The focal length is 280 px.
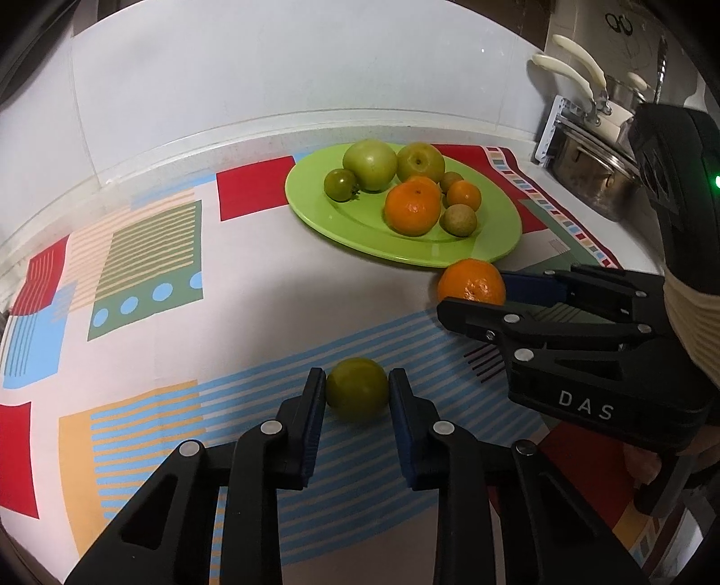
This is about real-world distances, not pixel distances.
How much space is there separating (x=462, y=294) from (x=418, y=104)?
0.306 m

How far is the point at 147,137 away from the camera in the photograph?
0.612 feet

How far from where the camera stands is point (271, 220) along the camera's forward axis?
0.698 ft

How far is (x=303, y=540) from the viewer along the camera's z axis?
84mm

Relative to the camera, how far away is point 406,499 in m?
0.100

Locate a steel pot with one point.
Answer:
[590,173]

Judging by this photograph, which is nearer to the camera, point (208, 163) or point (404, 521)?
point (404, 521)

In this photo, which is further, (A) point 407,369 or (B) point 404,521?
(A) point 407,369

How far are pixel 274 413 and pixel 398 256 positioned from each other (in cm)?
11.4

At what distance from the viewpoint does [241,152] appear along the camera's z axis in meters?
0.246

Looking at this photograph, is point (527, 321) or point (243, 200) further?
point (243, 200)

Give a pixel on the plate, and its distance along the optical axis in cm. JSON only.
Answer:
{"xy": [315, 211], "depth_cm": 19.5}

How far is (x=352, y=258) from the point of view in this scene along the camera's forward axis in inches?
7.49

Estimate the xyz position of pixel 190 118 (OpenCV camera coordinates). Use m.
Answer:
(-0.173, -0.195, 0.198)

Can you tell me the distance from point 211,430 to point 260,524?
0.089 meters

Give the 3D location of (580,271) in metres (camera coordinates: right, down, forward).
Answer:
(0.139, -0.021, 0.129)

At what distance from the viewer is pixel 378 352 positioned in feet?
0.480

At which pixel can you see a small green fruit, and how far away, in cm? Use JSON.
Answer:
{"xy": [357, 389], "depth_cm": 10.6}

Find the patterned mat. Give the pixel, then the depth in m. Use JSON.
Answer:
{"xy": [149, 251], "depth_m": 0.183}

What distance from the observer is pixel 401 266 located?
0.189 m

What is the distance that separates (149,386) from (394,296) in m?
0.158
